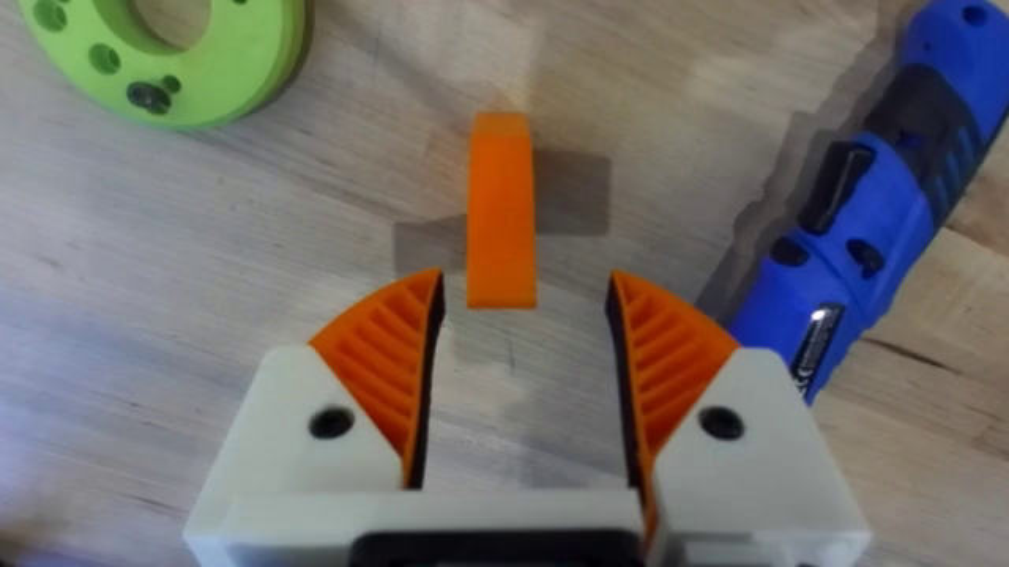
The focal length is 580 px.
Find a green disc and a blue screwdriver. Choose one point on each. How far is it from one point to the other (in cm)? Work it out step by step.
Green disc: at (175, 55), depth ≈ 19.7 cm
Blue screwdriver: at (883, 237), depth ≈ 21.3 cm
Gap across the image ≈ 26.0 cm
Depth gap = 21.3 - 19.7 = 1.6 cm
Total distance = sqrt(gap across the image^2 + depth gap^2) = sqrt(26.0^2 + 1.6^2) = 26.0 cm
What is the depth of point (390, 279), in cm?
25.6
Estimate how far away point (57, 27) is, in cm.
19.4
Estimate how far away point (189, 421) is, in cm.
28.3
